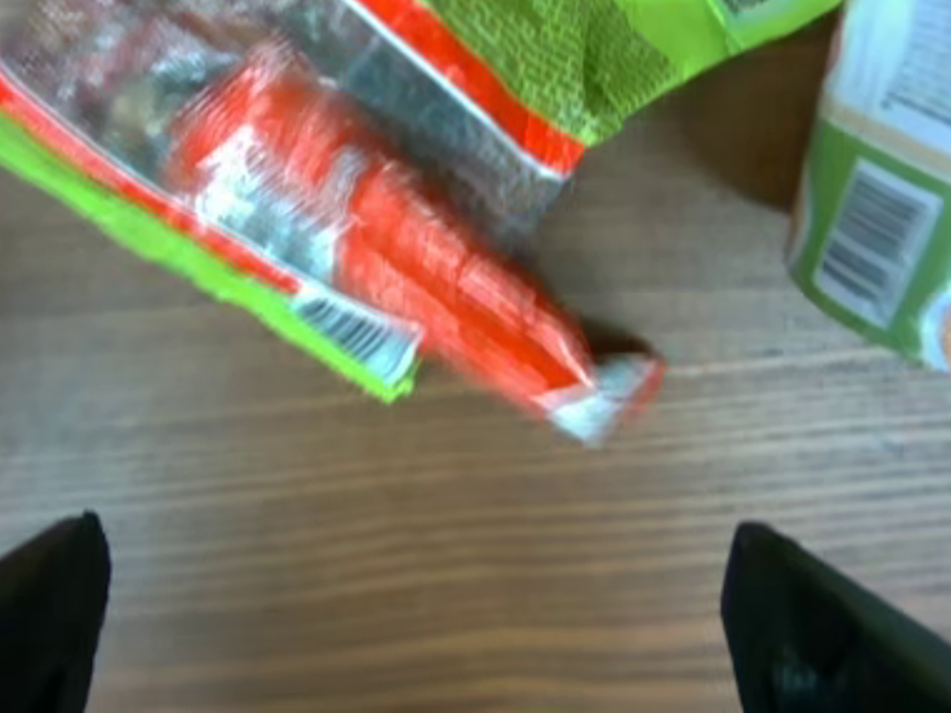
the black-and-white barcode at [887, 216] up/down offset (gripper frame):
up by 0.01 m
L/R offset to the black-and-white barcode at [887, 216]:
right by 0.10 m
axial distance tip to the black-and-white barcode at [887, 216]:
0.09 m
